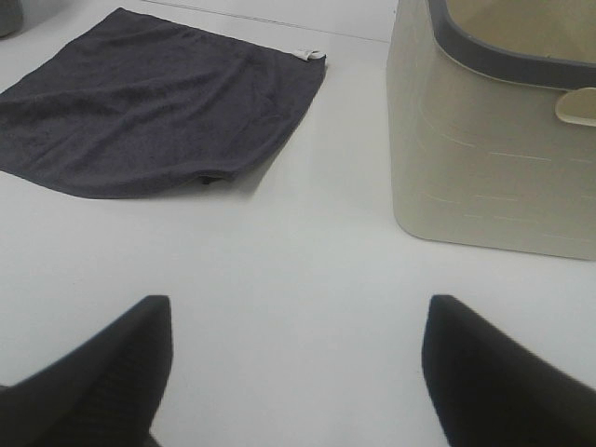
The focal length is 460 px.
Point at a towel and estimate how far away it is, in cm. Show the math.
Location: (154, 111)
Endpoints: (14, 84), (285, 143)
Span in pixels = √((285 - 14)² + (143 - 84)²) = 277 px
Actual span ≈ 32.8 cm
Depth = focal length × actual span / span in pixels = 460 × 32.8 / 277 = 54.5 cm
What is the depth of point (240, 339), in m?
0.373
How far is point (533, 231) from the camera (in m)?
0.424
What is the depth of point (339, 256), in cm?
43.5
